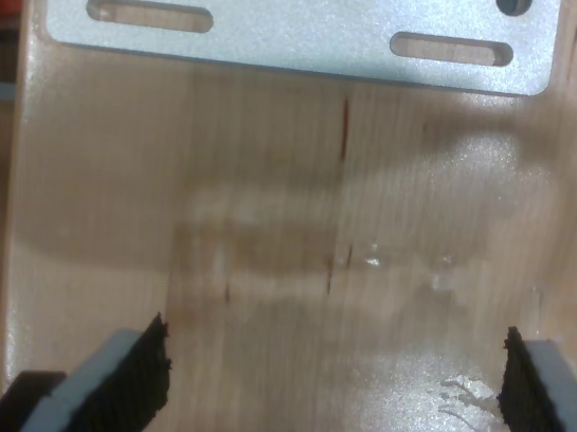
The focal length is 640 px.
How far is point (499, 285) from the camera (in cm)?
18.1
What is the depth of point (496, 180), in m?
0.178
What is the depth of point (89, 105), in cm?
17.6
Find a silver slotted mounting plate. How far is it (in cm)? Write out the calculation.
Location: (295, 1)
Edge pixels: (48, 12), (558, 12)
Apparent span = 558 - 48 = 510 px
Physical span ≈ 13.4 cm
Distance from the camera = focal length · physical span / apparent span = 640 · 13.4 / 510 = 16.8 cm
